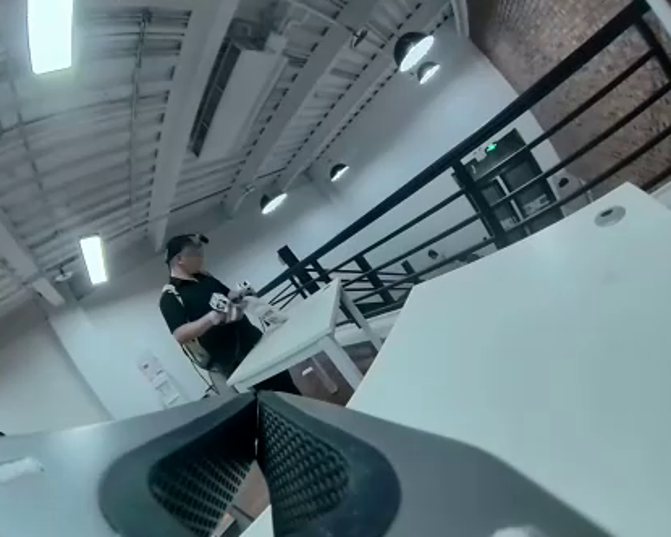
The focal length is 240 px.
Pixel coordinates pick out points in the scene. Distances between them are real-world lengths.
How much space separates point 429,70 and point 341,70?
5.201 feet

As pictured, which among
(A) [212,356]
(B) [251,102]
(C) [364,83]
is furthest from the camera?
(C) [364,83]

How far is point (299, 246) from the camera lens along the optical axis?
220.02 inches

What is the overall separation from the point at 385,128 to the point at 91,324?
6.72m

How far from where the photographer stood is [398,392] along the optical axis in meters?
0.41

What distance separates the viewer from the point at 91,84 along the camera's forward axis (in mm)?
943

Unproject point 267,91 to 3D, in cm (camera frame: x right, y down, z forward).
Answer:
(-62.5, -193.9, 226.8)

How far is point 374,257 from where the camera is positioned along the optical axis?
6.03m

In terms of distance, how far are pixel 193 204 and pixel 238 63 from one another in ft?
9.34

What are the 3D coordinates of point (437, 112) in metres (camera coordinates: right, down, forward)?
(2.222, -3.111, 4.637)

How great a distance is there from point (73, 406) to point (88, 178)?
11.031ft

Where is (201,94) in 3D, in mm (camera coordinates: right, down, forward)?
(-1064, -1553, 1654)

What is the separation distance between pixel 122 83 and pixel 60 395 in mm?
4213

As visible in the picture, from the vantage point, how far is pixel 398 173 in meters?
5.49

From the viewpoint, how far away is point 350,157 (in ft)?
18.68

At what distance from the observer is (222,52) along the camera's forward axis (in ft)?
5.31

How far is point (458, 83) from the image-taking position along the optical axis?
4244 millimetres

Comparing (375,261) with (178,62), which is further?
(375,261)

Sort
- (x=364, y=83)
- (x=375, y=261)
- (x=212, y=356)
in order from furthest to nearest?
(x=375, y=261) > (x=364, y=83) > (x=212, y=356)

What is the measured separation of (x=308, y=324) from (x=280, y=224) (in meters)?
4.65

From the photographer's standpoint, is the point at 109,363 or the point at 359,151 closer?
the point at 109,363

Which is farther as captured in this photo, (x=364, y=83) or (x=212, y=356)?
(x=364, y=83)

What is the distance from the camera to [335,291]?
136.8cm
